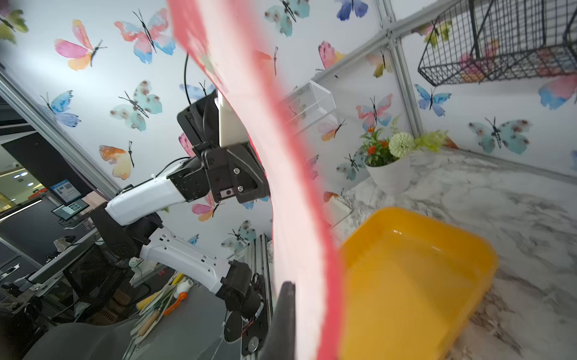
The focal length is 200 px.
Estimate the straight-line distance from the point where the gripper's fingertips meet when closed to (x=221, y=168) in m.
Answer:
0.166

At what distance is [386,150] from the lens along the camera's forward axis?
58.1 cm

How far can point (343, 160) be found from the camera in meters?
0.819

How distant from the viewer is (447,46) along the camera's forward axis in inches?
20.15

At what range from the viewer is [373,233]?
51.4 centimetres

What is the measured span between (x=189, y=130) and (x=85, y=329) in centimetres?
143.8

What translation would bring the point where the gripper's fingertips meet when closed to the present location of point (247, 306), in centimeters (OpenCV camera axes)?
(-11.0, 25.7, 42.6)

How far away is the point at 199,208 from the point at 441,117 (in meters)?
0.897

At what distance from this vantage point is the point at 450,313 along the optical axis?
0.346m

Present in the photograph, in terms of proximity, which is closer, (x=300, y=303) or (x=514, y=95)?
(x=300, y=303)

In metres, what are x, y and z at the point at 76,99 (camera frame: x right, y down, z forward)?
(-0.621, -0.214, 0.584)

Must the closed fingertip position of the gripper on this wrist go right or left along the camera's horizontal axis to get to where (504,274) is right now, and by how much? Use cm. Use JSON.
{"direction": "right", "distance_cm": 37.7}

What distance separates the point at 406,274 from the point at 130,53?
0.907 meters

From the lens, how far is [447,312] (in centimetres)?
34.8

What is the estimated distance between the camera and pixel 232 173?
23.1 cm

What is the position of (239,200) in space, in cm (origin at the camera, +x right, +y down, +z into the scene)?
(-5.8, 2.3, 23.3)

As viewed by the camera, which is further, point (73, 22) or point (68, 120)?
point (68, 120)

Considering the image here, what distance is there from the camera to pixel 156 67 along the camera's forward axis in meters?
0.616

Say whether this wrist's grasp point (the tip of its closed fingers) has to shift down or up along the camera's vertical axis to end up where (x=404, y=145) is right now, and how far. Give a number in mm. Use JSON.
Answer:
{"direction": "up", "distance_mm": 131}

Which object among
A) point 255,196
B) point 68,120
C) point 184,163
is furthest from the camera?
point 68,120

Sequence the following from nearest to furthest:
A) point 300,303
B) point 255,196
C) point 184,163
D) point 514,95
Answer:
point 300,303, point 255,196, point 184,163, point 514,95

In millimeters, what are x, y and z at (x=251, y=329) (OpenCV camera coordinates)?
(-97, 359, 515)

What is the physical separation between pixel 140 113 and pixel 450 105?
964mm

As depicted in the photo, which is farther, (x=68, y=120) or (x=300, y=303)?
(x=68, y=120)

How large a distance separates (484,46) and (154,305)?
1196mm

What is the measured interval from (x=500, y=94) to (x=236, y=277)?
0.750 m

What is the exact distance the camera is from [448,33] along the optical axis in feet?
1.623
